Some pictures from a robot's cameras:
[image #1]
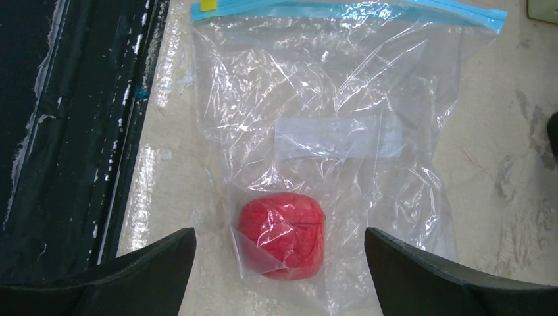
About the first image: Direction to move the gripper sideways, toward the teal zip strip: right.
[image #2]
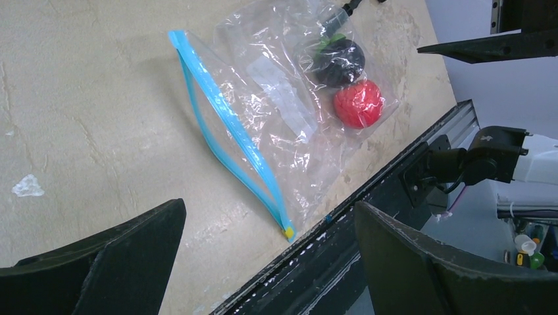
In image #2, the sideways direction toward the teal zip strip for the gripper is left.
